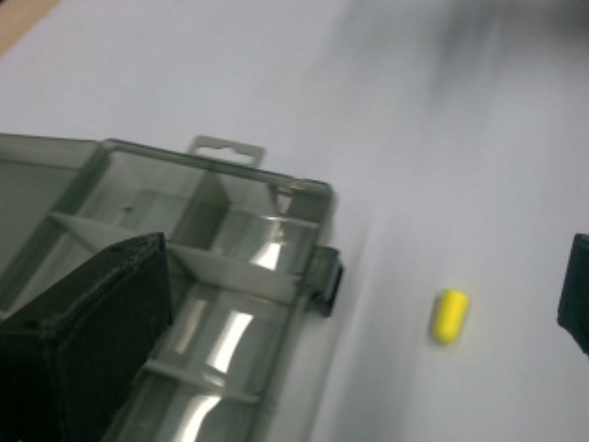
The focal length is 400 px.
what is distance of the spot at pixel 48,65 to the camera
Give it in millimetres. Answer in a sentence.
The estimated depth of the spot at pixel 48,65 from the camera is 332 mm.
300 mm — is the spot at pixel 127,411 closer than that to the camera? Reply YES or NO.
YES.
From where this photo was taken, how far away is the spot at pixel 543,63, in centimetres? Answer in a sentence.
Measured from the camera, the spot at pixel 543,63 is 26.8 cm away.
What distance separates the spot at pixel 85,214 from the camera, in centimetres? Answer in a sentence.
The range from the camera to the spot at pixel 85,214 is 21.9 cm.
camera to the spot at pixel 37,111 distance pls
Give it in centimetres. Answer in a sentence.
From where the picture was taken, the spot at pixel 37,111 is about 30.4 cm away.
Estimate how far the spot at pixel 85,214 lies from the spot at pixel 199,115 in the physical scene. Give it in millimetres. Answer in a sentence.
The distance of the spot at pixel 199,115 from the spot at pixel 85,214 is about 104 mm.
